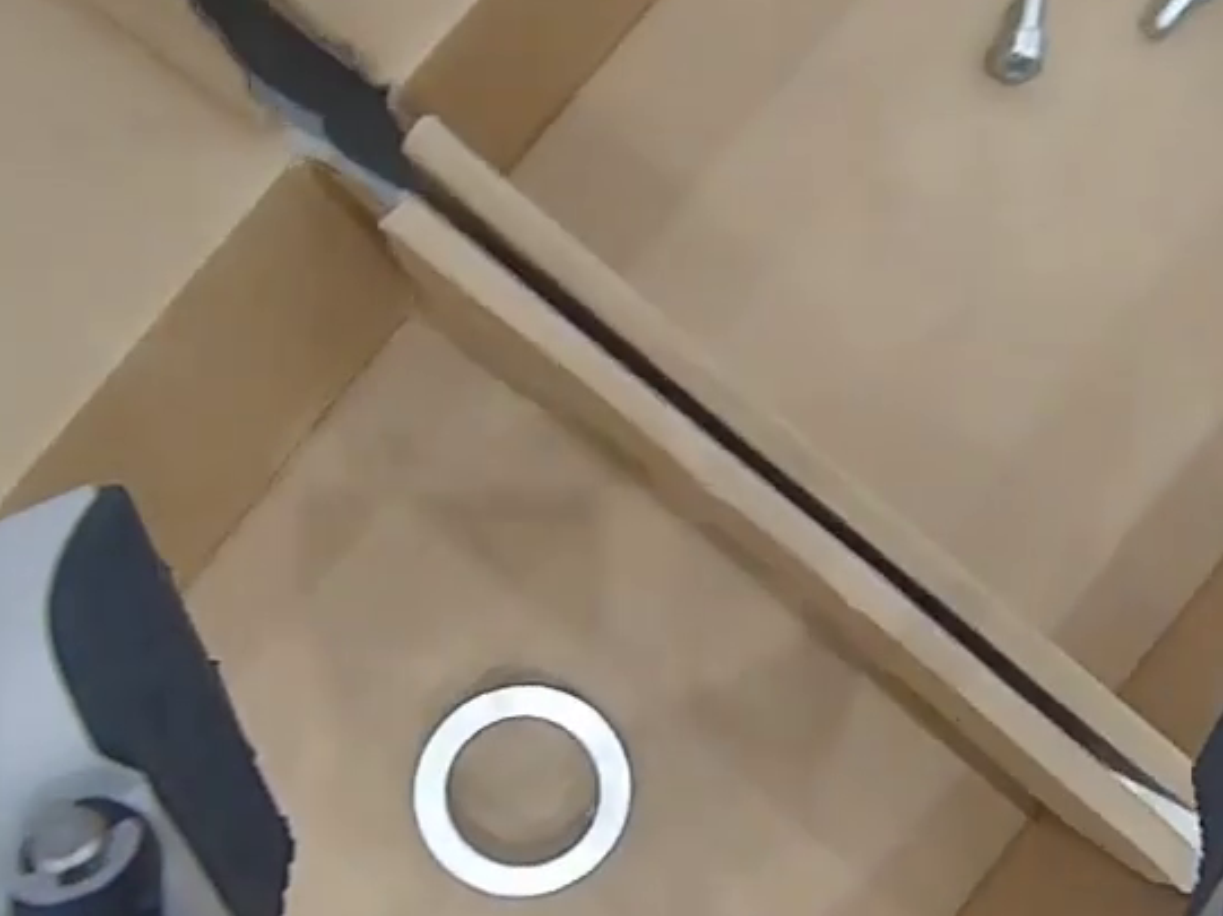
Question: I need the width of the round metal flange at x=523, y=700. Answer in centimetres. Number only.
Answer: 5.1

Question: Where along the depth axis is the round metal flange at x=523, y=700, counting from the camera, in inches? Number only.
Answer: 9.9

